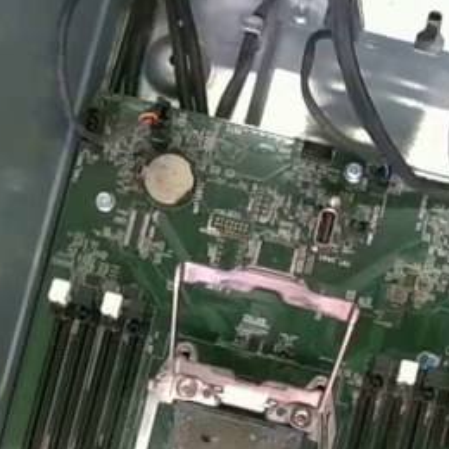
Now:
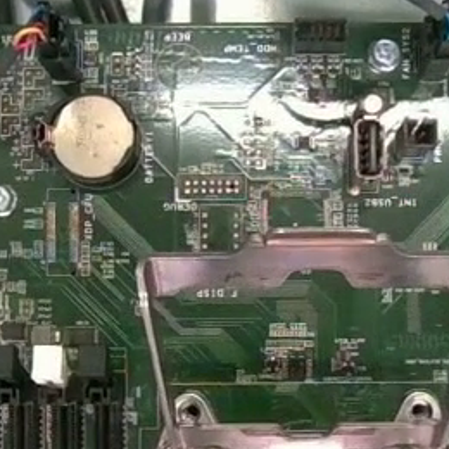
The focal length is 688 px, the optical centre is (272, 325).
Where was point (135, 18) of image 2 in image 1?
[212, 110]
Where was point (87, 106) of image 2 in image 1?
[169, 159]
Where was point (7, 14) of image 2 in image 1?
[134, 86]
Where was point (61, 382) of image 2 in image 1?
[115, 316]
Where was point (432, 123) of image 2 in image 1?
[366, 222]
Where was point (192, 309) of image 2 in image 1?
[200, 294]
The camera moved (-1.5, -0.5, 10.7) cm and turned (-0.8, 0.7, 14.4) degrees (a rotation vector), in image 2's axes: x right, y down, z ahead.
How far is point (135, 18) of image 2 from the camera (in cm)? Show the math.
Match in image 1: (212, 110)
Lens distortion: small
With the camera's turn undone = (212, 110) rotated by (0.8, -0.7, -14.4) degrees = (150, 122)
Parallax in y = 122 − 18 = 104 px
Pixels from centre = 122 − 325 = -203 px
Depth = (focal length × move down − pixels from centre × move ahead) ÷ parallax = (688 × (-0.5) − (-203) × 10.7) ÷ 104 = (-344 − (-2172.1)) ÷ 104 = 1828.1 ÷ 104 = 17.6 cm
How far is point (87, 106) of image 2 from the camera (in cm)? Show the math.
Match in image 1: (169, 159)
Lens distortion: small
With the camera's turn undone = (169, 159) rotated by (0.8, -0.7, -14.4) degrees = (121, 181)
Parallax in y = 181 − 106 = 75 px
Pixels from centre = 181 − 325 = -144 px
Depth = (focal length × move down − pixels from centre × move ahead) ÷ parallax = (688 × (-0.5) − (-144) × 10.7) ÷ 75 = (-344 − (-1540.8)) ÷ 75 = 1196.8 ÷ 75 = 16.0 cm
